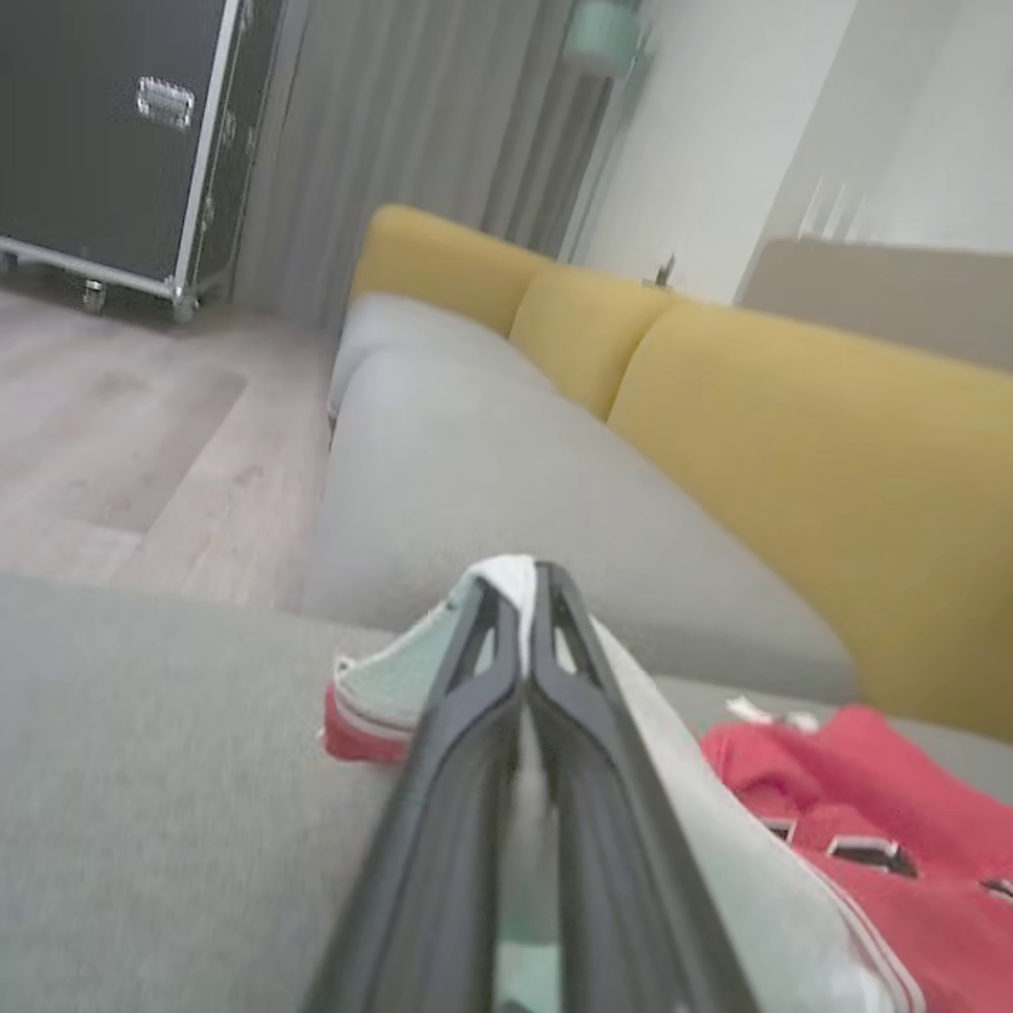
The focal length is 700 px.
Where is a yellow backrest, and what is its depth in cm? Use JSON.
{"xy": [985, 515], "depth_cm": 71.7}
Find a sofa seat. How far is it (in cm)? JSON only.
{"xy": [478, 468], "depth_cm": 81.6}
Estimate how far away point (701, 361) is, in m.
1.345
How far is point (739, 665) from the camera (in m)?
0.689
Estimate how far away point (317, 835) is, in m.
0.249
